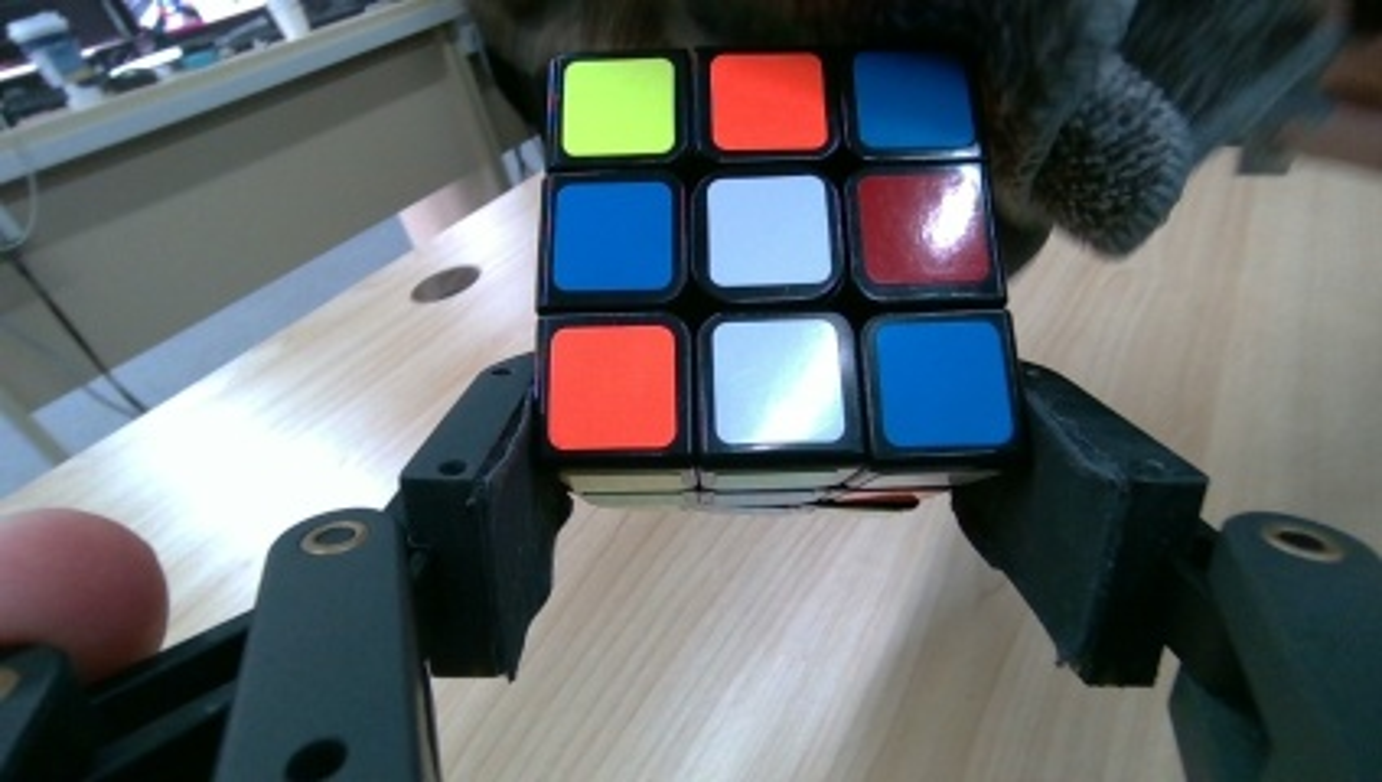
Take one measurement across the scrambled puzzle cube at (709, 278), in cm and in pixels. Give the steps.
Real span ≈ 5.9 cm
Endpoints: (539, 278), (1002, 278)
Span in the image = 1002 - 539 = 463 px
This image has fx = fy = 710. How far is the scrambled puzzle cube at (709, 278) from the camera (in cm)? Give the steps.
Depth = focal length × real span / span in the image = 710 × 5.9 / 463 = 9.0 cm
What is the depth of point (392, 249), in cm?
187.8
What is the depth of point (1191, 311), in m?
0.297
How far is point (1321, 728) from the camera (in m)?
0.047
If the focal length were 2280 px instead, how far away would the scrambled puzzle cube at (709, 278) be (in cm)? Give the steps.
Depth = focal length × real span / span in the image = 2280 × 5.9 / 463 = 29.1 cm
